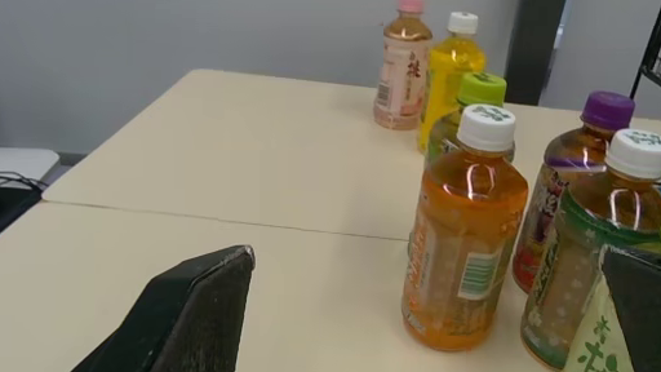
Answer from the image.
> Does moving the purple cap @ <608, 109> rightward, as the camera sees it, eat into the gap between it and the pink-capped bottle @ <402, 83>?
no
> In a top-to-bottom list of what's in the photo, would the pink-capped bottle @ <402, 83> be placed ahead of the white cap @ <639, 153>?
yes
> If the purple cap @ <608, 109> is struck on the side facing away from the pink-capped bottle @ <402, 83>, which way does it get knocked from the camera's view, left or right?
left
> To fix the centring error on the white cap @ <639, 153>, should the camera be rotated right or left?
right
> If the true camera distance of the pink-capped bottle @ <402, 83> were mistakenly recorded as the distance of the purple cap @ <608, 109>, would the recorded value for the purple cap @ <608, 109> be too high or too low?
too high
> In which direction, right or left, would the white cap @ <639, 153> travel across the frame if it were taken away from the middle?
right
